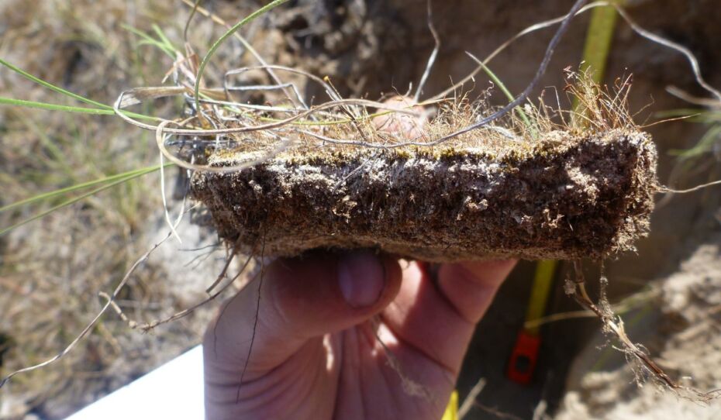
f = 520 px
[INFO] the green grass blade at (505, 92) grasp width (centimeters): 0.2
